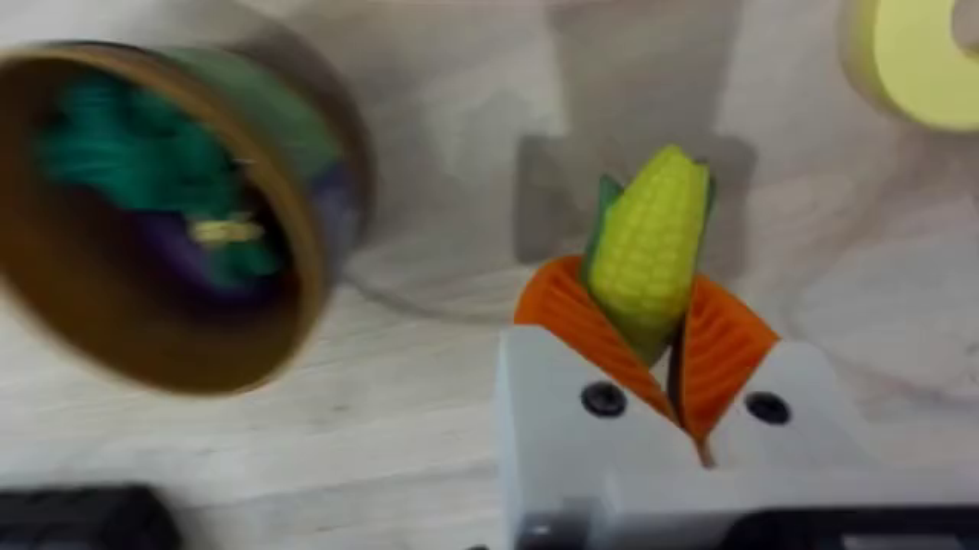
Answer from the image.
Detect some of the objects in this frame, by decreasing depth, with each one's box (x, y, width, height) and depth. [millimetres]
1. brown cardboard container: [0, 44, 330, 350]; 250 mm
2. yellow tape roll: [843, 0, 136, 131]; 221 mm

